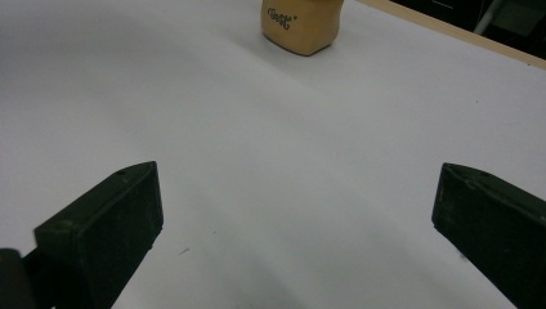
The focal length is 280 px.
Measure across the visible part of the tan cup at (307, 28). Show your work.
True size ≈ 8.0 cm
Opposite edges: (262, 28), (338, 28)
Size in pixels = 338 − 262 = 76 px
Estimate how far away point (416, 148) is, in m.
0.215
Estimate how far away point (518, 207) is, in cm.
6.5
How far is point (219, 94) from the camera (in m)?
0.244
